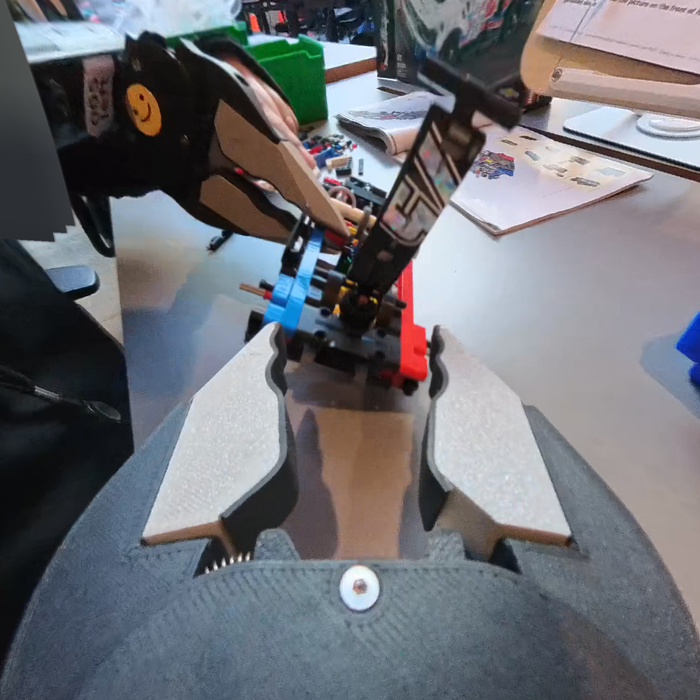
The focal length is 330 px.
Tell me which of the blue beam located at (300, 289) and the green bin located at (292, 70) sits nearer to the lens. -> blue beam
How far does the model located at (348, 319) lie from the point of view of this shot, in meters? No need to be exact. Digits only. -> 0.17
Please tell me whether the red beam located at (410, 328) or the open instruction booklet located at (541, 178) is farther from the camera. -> open instruction booklet
